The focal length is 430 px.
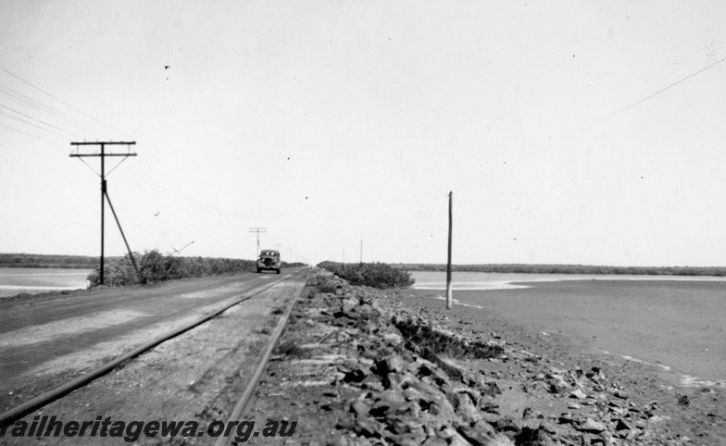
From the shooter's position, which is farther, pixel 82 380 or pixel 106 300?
pixel 106 300

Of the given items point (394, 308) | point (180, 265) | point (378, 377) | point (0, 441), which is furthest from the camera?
point (180, 265)

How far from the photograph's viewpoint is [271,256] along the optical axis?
5687cm

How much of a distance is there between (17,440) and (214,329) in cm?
651

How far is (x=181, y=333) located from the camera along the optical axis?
31.4 feet

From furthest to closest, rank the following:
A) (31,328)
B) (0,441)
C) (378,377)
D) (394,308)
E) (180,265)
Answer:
(180,265) → (394,308) → (31,328) → (378,377) → (0,441)

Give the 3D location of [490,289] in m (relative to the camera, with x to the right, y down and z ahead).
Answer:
(12.37, 6.49, 42.16)

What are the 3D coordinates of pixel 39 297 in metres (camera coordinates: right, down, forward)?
(-13.70, 3.18, 18.26)

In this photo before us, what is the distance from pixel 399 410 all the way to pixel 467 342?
8.60m

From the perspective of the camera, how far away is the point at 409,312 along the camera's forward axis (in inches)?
836

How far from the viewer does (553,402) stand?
8169mm

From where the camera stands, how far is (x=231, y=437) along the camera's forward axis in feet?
13.3

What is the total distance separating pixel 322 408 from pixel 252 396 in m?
0.95

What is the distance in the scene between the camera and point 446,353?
36.6 ft

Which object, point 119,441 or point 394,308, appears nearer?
point 119,441

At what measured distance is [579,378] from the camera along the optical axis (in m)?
9.96

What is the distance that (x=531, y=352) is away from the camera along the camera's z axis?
42.6ft

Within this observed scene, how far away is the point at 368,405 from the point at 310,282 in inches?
1125

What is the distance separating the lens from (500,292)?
122 feet

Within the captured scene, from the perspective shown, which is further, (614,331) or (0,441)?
(614,331)

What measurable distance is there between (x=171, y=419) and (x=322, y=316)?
873 cm

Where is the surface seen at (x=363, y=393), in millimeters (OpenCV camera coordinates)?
(4, 2164, 5461)

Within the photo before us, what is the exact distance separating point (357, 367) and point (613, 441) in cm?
377
